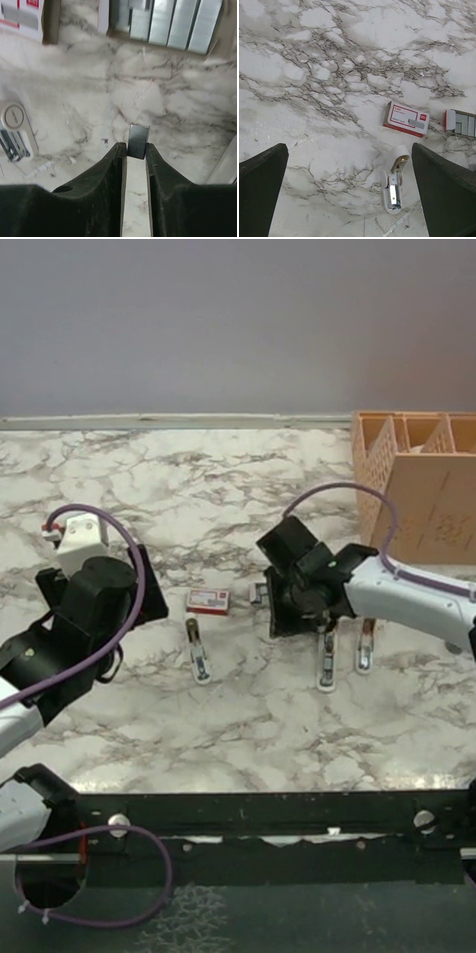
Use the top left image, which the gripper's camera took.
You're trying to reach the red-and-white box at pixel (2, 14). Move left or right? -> left
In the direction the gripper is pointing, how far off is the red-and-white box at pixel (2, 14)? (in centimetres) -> about 6.7cm
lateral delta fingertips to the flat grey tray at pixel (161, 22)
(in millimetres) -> right by 16mm
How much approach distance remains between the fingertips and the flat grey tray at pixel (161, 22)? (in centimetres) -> about 4.9cm
